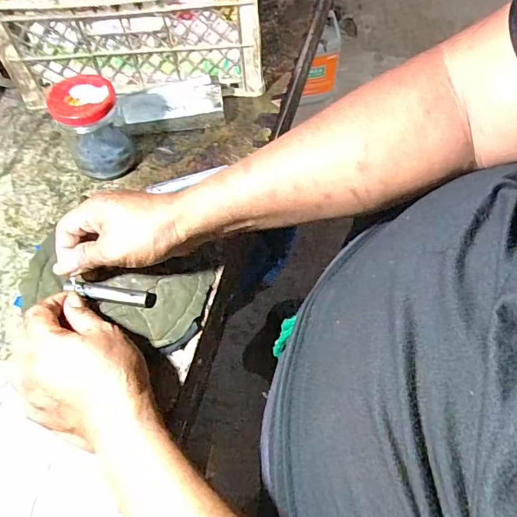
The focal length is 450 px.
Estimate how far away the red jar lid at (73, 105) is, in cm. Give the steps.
Edges: (45, 100), (116, 100)
Real size ≈ 6.9 cm
Size in pixels = 116 - 45 = 71 px
Distance from the camera = focal length * real size / size in pixels = 450 * 6.9 / 71 = 43.7 cm
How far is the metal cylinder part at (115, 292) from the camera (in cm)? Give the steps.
Edges: (63, 284), (155, 302)
Real size ≈ 8.6 cm
Size in pixels = sqrt((155 - 63)^2 + (302 - 284)^2) = 94 px
Distance from the camera = focal length * real size / size in pixels = 450 * 8.6 / 94 = 41.2 cm
